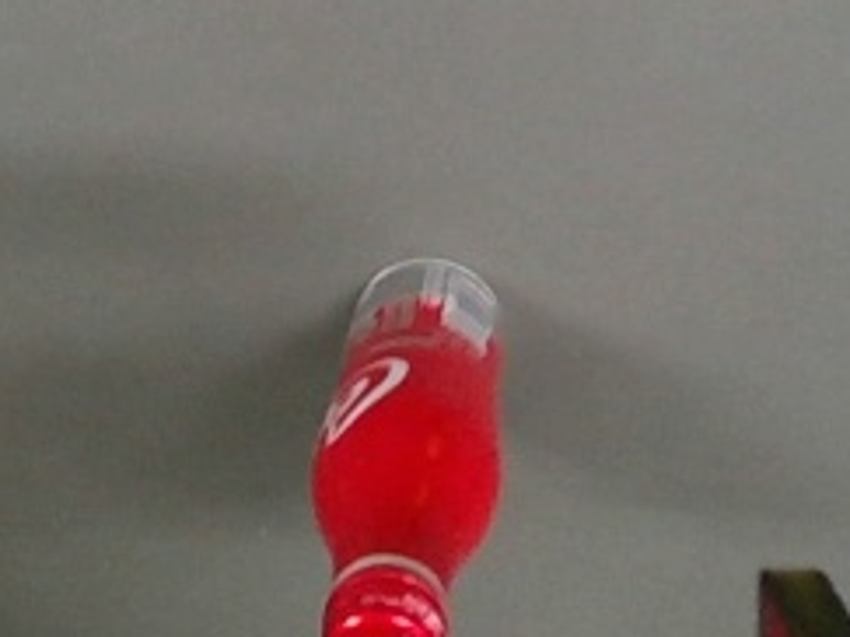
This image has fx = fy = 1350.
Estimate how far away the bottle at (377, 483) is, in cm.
36.3
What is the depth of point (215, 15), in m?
0.449
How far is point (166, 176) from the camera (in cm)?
46.4
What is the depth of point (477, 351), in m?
0.416
